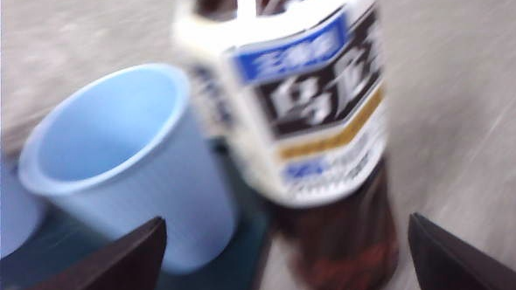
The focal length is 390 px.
Suppose wrapping paper unrolled sideways across the frame reached the bottle located at x=276, y=20 first and the blue cup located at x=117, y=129 second. Which edge, right or left, did it start at? right
The blue cup gets reached by a sideways scan starting at the image centre if the scan goes which way, right or left? left
Suppose the bottle located at x=276, y=20 and the blue cup were shifted, keeping their distances from the camera, so it looked straight through both. Which would be at the back, the blue cup or the bottle located at x=276, y=20? the blue cup
Suppose a lens blur is added that grows stronger with distance from the camera. Which of the blue cup or the bottle located at x=276, y=20 would be more blurred? the blue cup
